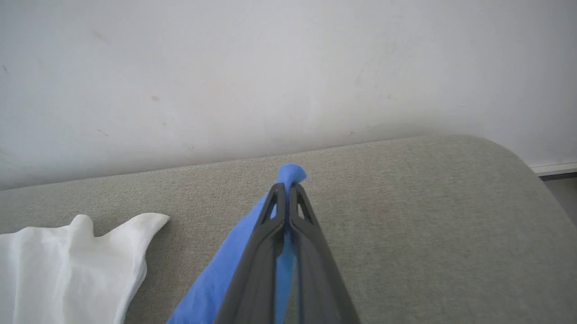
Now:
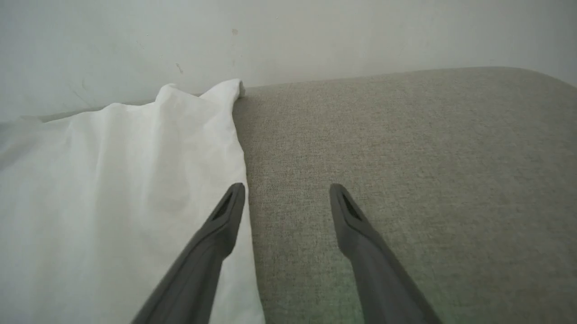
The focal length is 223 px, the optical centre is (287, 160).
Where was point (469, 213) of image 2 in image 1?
out of view
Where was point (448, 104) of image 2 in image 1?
[403, 282]
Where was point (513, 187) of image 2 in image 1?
out of view
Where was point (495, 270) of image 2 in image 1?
out of view
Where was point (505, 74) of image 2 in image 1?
[481, 188]
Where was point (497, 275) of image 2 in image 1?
out of view
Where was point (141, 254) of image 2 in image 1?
out of view
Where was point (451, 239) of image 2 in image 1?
out of view
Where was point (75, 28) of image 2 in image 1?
out of view
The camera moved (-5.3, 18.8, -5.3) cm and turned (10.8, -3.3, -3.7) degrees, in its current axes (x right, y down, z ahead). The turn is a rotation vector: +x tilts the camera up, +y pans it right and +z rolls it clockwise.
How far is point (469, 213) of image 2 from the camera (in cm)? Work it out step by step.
In image 1: out of view, so can't triangulate
Depth ≈ 11.9 cm
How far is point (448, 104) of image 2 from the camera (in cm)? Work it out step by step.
In image 1: (403, 282)
Lens distortion: small
With the camera's turn undone = (403, 282) rotated by (-10.8, 3.3, 3.7) degrees = (427, 359)
Shift in y = 359 − 104 = 255 px
Pixels from centre = 359 − 160 = 199 px
Depth = (focal length × move down − pixels from centre × move ahead) ÷ shift = (223 × 18.8 − 199 × (-5.3)) ÷ 255 = (4192.4 − (-1054.7)) ÷ 255 = 5247.1 ÷ 255 = 20.6 cm
